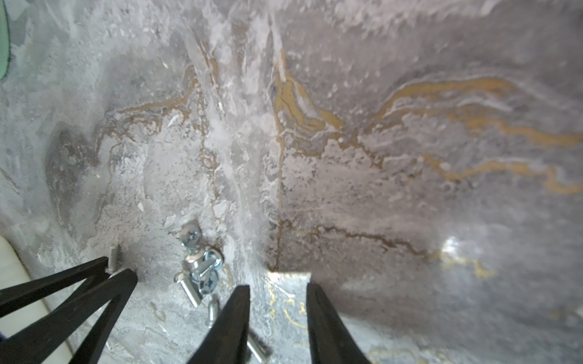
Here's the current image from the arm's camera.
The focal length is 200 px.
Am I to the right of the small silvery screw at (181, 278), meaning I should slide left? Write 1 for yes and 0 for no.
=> 1
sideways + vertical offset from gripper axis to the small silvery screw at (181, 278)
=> left 0.062 m, down 0.020 m
